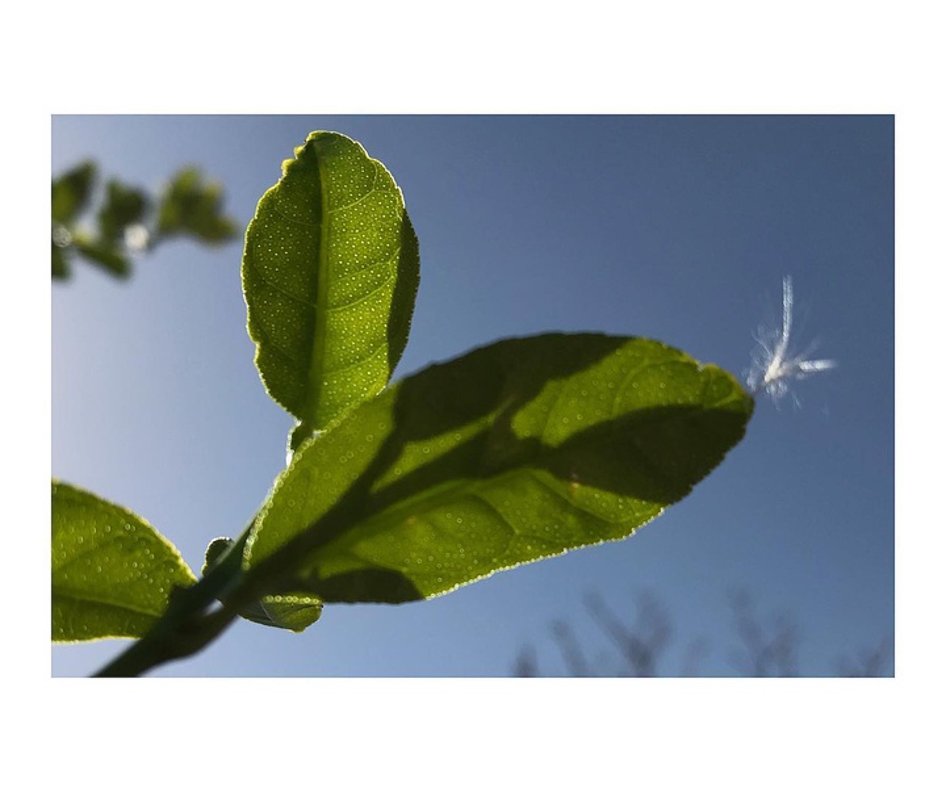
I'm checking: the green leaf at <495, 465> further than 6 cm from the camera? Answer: Yep.
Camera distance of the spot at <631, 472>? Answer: ~13 cm.
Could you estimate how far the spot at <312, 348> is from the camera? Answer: ~14 cm.
